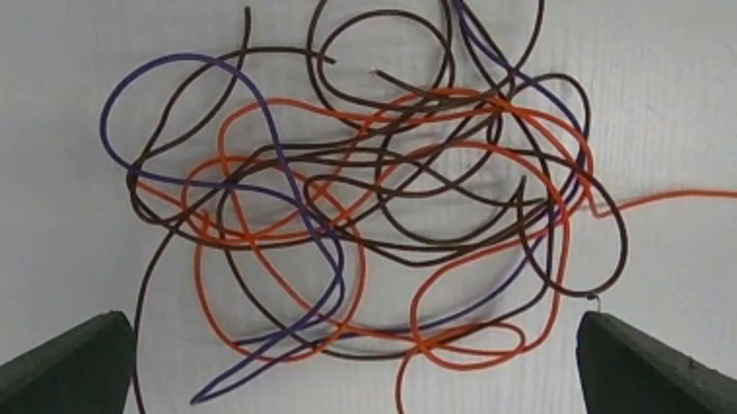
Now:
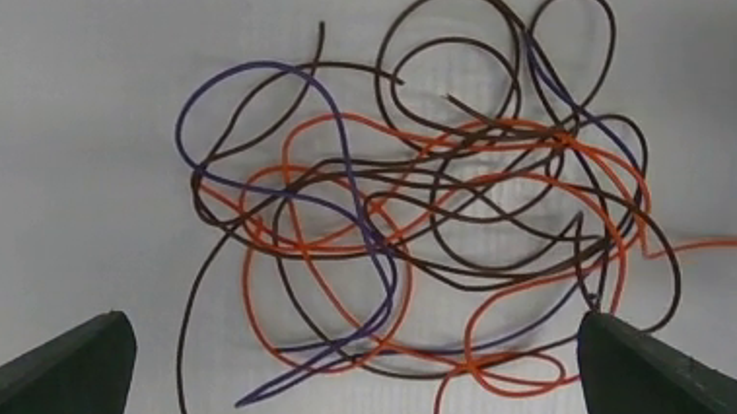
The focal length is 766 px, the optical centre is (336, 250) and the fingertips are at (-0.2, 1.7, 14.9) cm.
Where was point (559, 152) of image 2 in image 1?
[497, 117]
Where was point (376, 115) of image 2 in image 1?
[311, 97]
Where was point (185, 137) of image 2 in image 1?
[113, 137]
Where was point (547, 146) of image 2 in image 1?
[485, 112]
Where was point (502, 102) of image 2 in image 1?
[437, 71]
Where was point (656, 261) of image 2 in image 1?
[605, 221]
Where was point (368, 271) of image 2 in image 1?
[316, 255]
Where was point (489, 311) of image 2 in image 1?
[438, 286]
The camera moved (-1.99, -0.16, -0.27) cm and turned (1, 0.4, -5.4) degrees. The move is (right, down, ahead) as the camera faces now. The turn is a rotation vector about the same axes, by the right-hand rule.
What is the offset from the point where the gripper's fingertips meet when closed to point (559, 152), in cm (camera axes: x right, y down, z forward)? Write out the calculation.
Match in image 1: (497, 117)
Lens distortion: small
Without the rotation = (497, 117) rotated by (-1, -0.4, 5.4) degrees = (502, 146)
Shift in x = 502 - 559 = -57 px
Pixels from centre = 502 - 336 = 166 px
Depth = (focal length × move right - pixels from centre × move ahead) / shift = (766 × (-1.99) - 166 × (-0.27)) / (-57) = (-1524.34 - (-44.82)) / (-57) = -1479.52 / (-57) = 26.0 cm
Right of the camera ≈ 7.7 cm
Down from the camera ≈ -3.4 cm
Offset = (right, down, depth) - fingertips = (7.7, -3.4, 26.0) - (-0.2, 1.7, 14.9) = (7.9, -5.1, 11.1) cm
Is that point where the fingertips would close? no
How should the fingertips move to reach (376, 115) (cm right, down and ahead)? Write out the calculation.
Match in image 1: (311, 97)
Lens distortion: small
Without the rotation = (311, 97) rotated by (-1, -0.4, 5.4) degrees = (320, 109)
Shift in x = 320 - 376 = -56 px
Pixels from centre = 320 - 336 = -16 px
Depth = (focal length × move right - pixels from centre × move ahead) / shift = (766 × (-1.99) - (-16) × (-0.27)) / (-56) = (-1524.34 - 4.32) / (-56) = -1528.66 / (-56) = 27.3 cm
Right of the camera = (x - centre x) × depth / focal length = (376 - 336) × 27.3 / 766 = 1.4 cm
Down from the camera = (y - centre y) × depth / focal length = (115 - 250) × 27.3 / 766 = -4.8 cm
Offset = (right, down, depth) - fingertips = (1.4, -4.8, 27.3) - (-0.2, 1.7, 14.9) = (1.6, -6.5, 12.4) cm
Is that point where the fingertips would close? no
